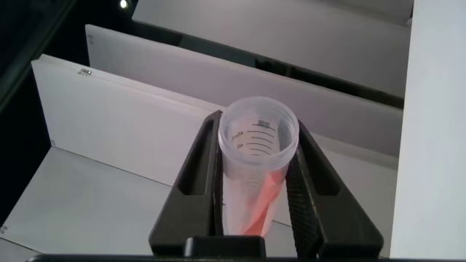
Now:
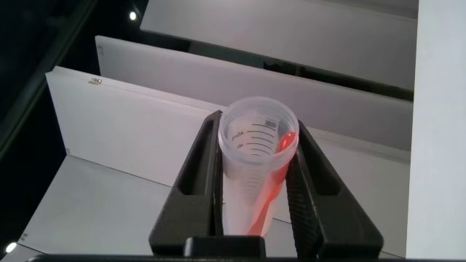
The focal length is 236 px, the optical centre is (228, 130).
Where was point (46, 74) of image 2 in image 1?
[32, 62]
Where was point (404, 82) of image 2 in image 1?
[390, 88]
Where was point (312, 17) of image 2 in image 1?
[306, 19]
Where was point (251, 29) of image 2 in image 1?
[246, 27]
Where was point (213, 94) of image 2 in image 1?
[206, 91]
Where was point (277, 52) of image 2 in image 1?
[270, 51]
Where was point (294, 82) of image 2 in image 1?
[287, 83]
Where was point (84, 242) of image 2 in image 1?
[68, 237]
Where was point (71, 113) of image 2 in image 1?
[58, 104]
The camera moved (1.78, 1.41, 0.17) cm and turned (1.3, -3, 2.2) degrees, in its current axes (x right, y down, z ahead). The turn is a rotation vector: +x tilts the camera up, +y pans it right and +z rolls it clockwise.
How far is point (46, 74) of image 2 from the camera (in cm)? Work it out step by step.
In image 1: (32, 62)
Lens distortion: small
Corrected for the turn = (32, 62) rotated by (-1.3, 3, -2.2) degrees = (51, 77)
Disparity in x = 51 - 46 = 5 px, too small to triangulate
Depth ≈ 92.1 cm
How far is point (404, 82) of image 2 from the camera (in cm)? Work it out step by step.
In image 1: (390, 88)
Lens distortion: small
Corrected for the turn = (390, 88) rotated by (-1.3, 3, -2.2) degrees = (406, 85)
Disparity in y = 85 - 82 = 3 px, too small to triangulate
Depth ≈ 129.2 cm
